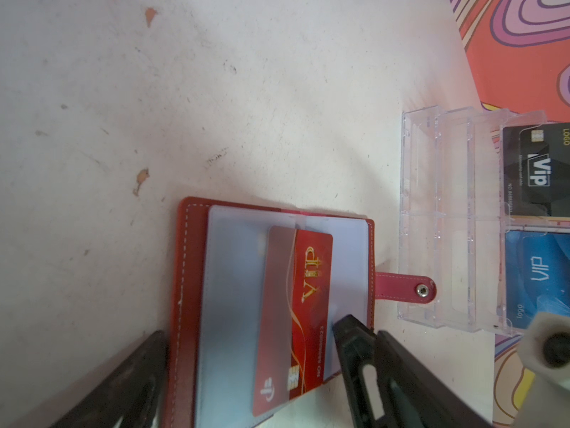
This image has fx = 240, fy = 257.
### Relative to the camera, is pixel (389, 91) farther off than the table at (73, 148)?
Yes

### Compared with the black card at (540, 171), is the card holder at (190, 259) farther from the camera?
No

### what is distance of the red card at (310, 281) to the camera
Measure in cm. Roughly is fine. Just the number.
14

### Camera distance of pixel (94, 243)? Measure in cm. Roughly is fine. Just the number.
8

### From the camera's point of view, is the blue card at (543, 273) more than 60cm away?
No

